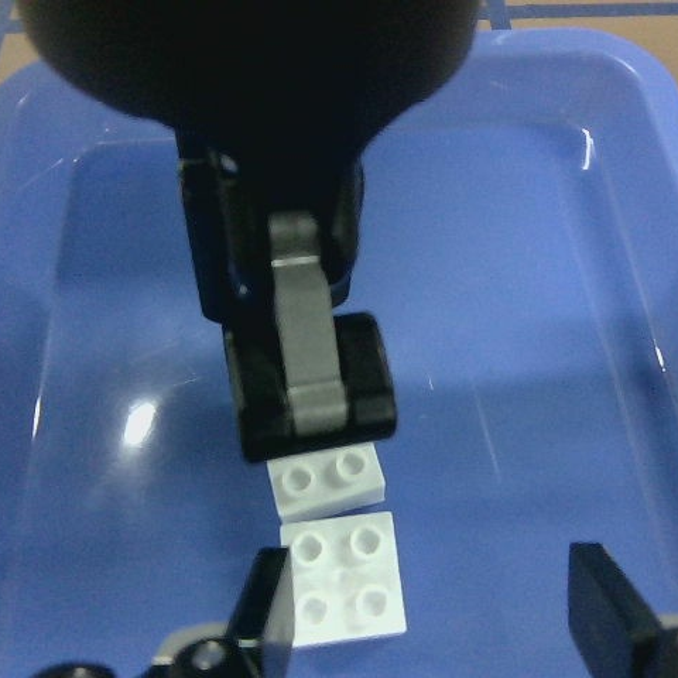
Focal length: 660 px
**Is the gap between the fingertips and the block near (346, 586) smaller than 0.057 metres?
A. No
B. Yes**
B. Yes

